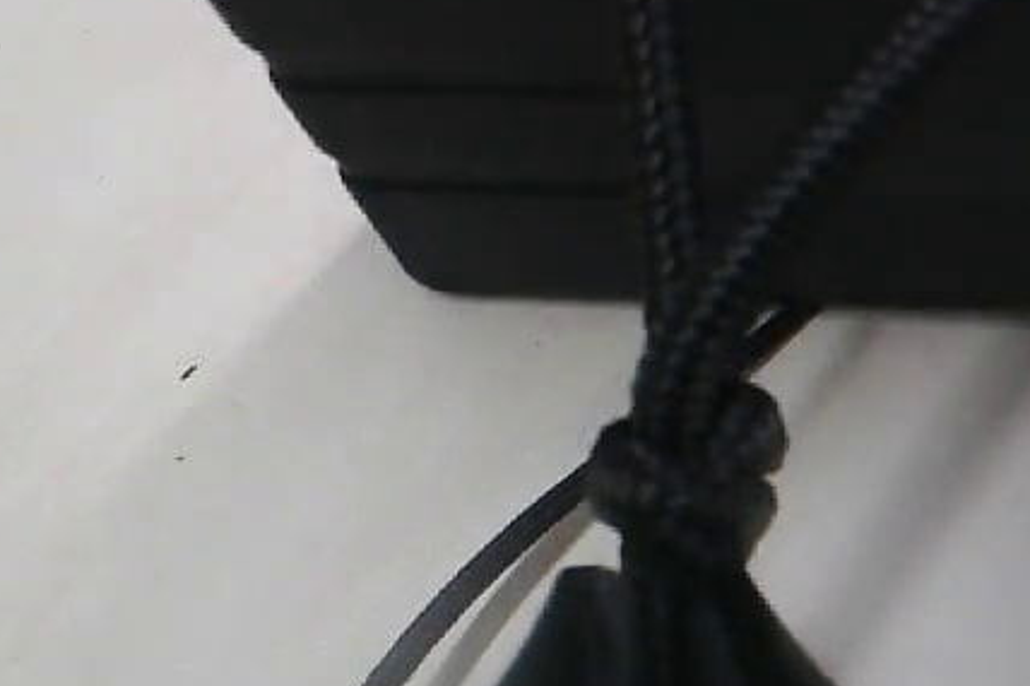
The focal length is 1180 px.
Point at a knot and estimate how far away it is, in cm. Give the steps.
Location: (706, 504)
Edge pixels: (592, 448), (769, 482)
Span in the image = √((769 - 592)² + (482 - 448)²) = 180 px
Real span ≈ 1.9 cm
Distance = focal length × real span / span in the image = 1180 × 1.9 / 180 = 12.5 cm
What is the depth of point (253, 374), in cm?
31.9
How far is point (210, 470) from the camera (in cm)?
30.9
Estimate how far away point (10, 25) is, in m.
0.384
